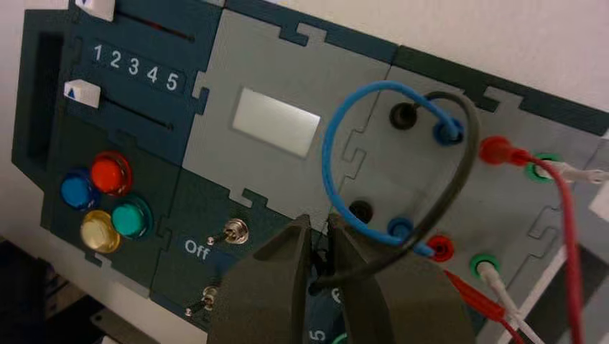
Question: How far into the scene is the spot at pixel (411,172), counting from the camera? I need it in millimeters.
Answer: That's 159mm.

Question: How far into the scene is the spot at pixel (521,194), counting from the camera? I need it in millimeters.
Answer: That's 147mm.

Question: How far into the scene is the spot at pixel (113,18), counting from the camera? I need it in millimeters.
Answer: That's 189mm.

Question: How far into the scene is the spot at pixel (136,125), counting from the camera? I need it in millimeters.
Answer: That's 200mm.

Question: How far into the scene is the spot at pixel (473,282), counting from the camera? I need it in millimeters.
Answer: That's 160mm.

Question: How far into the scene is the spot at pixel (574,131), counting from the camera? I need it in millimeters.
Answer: That's 136mm.

